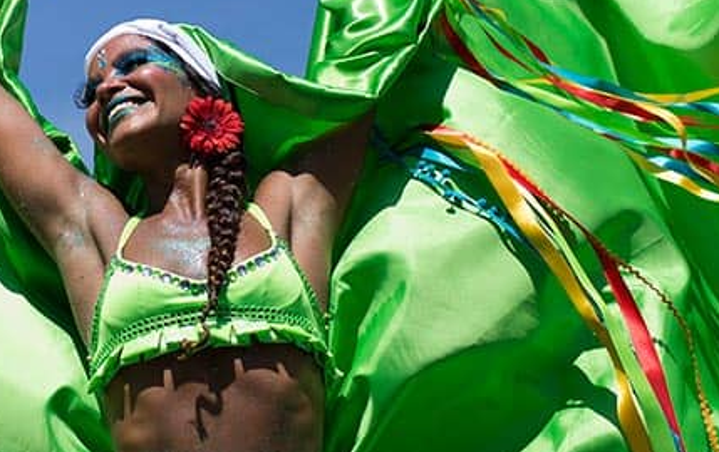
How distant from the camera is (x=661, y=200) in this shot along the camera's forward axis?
10.2 ft

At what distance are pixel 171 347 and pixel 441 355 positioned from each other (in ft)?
1.64

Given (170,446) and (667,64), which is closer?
(170,446)

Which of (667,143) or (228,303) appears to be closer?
(228,303)

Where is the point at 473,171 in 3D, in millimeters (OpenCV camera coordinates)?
(204, -99, 2988)

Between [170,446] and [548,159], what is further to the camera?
[548,159]

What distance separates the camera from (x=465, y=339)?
279 cm

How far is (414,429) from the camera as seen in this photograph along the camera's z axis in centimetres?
279

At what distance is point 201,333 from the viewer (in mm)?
2513

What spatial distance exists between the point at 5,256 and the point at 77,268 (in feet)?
0.85

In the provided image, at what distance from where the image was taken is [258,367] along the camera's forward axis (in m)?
2.53

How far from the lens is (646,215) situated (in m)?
2.99

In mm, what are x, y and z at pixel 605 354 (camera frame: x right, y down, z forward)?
(415, 217, 2849)

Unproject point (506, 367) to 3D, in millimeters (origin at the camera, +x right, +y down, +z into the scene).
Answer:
(247, 239, 2823)

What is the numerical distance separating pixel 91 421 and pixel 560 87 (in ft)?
3.58

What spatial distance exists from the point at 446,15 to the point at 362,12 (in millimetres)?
182

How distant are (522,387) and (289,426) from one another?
495mm

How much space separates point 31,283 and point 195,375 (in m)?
0.53

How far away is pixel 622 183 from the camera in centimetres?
302

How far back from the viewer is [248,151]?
9.67ft

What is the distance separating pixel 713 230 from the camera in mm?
3115
